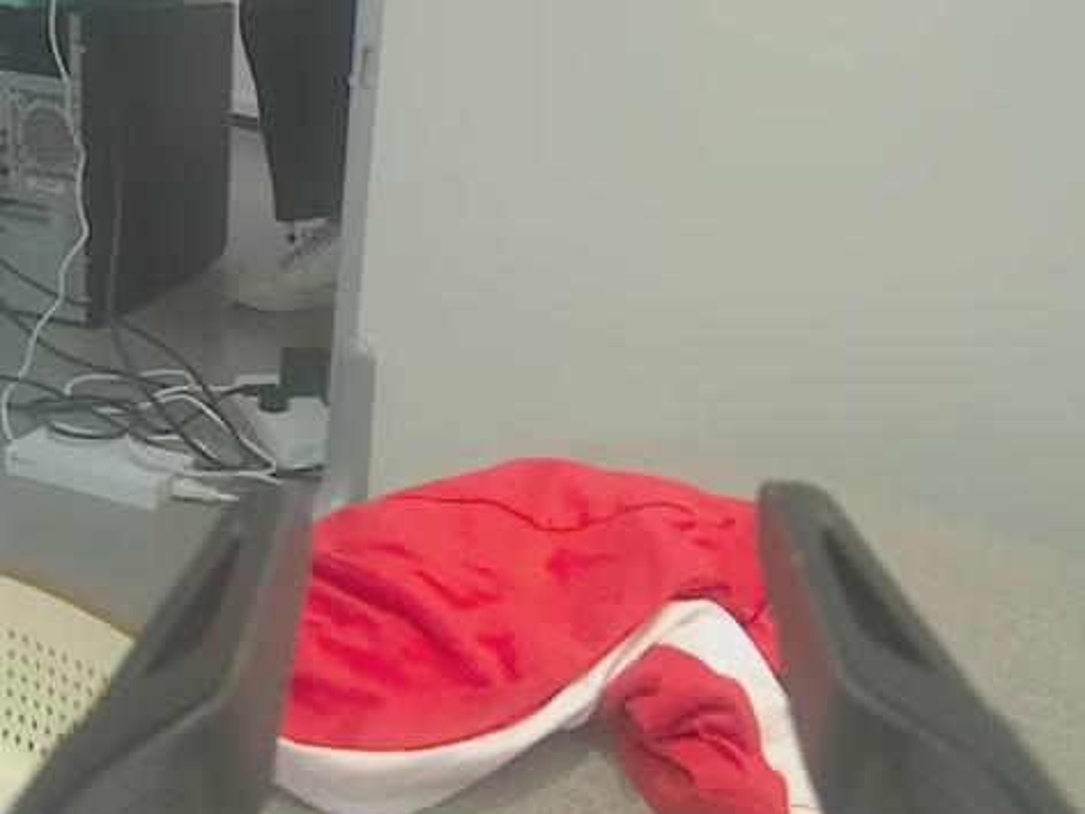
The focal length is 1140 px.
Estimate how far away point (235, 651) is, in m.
0.082
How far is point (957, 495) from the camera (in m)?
0.837
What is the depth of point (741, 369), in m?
0.894
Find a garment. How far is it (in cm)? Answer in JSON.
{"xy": [536, 594], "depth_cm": 38.7}
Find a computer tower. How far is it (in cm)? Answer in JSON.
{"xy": [106, 157], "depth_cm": 160.1}
